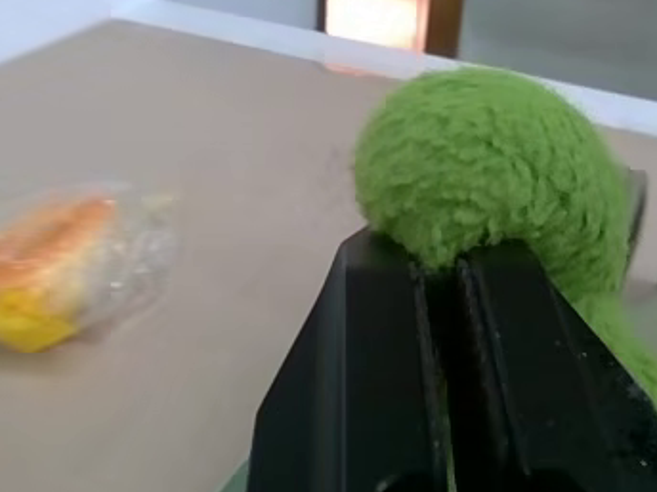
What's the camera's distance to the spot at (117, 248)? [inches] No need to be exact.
16 inches
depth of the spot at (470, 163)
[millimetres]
82 millimetres
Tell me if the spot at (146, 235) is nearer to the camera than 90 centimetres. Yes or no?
Yes
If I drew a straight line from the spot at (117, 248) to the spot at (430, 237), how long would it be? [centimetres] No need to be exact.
34 centimetres
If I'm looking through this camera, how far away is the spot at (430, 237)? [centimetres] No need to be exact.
8 centimetres
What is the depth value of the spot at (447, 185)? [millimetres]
82 millimetres
